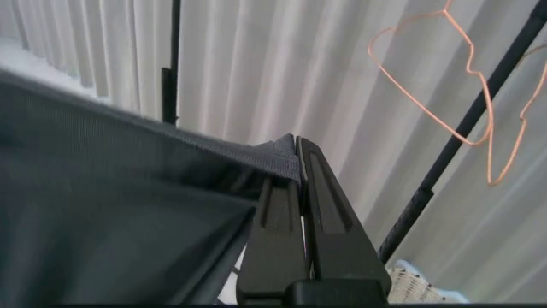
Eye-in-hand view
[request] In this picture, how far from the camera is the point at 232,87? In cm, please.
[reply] around 139.3 centimetres
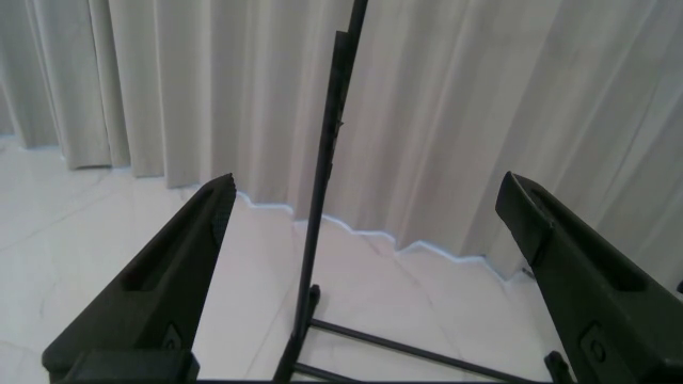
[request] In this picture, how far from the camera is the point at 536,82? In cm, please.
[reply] around 104.4 centimetres
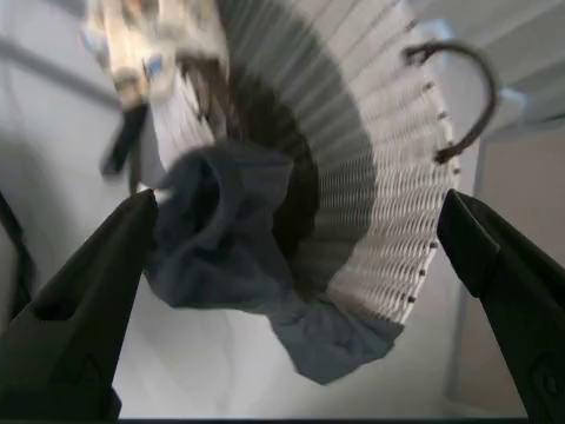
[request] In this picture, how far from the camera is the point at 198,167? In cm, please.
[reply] around 24.6 centimetres
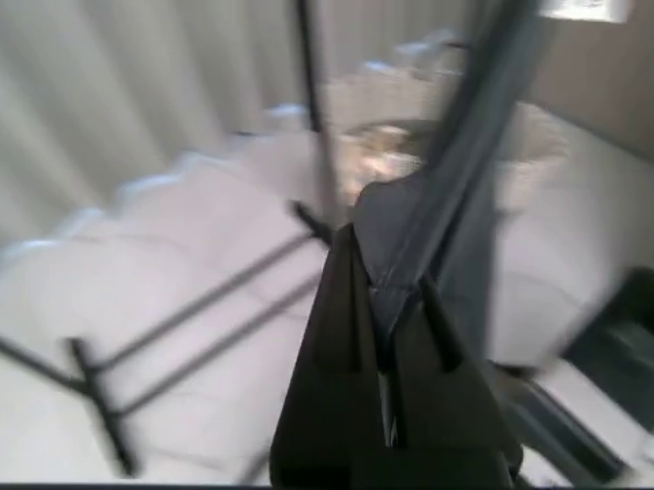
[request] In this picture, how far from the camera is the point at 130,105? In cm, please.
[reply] around 125.9 centimetres
